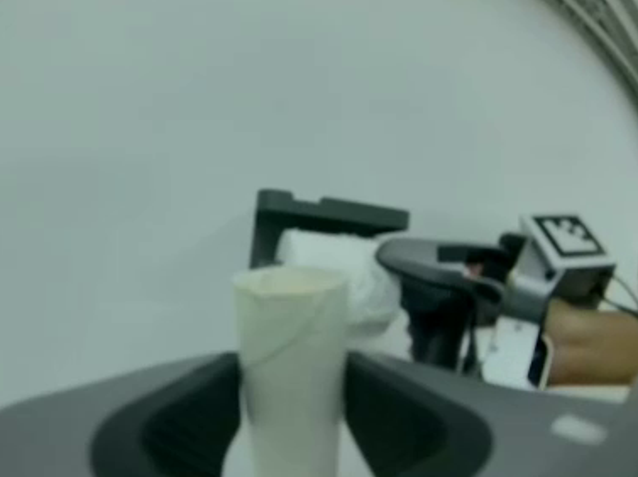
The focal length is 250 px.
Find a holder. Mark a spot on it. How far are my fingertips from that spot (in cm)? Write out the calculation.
Where the fingertips would meet: pixel (307, 344), depth ≈ 11.0 cm
Holder: pixel (324, 217), depth ≈ 24.5 cm
Forward = object depth - fingertip depth = 24.5 - 11.0 = 13.5 cm
Right of the fingertips ≈ 2.5 cm
Down from the fingertips ≈ -6.3 cm
Distance = sqrt(forward^2 + right^2 + down^2) = sqrt(13.5^2 + 2.5^2 + (-6.3)^2) = 15.1 cm
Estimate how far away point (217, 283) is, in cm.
31.2
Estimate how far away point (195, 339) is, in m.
0.298
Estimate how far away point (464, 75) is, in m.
0.427
